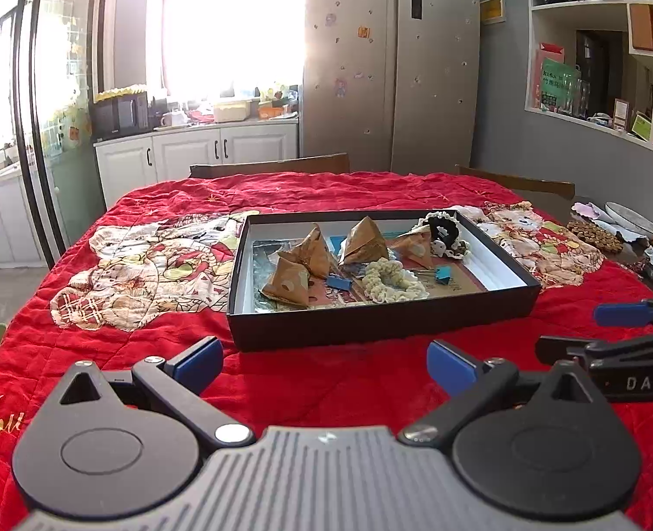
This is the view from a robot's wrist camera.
[request] How far does the camera sit from point [252, 60]?
[reply] 6.3 ft, roughly.
[request] How far does the camera sit from the red quilted cloth seen at [333, 377]?
[reply] 0.8 ft, roughly.
[request] How far does the camera sit from point [137, 33]?
[reply] 5.2 ft, roughly.
[request] How far does the camera sit from point [517, 328]?
[reply] 1.0 ft, roughly.
[request] How far does the camera sit from point [142, 308]?
[reply] 1.0 ft, roughly.
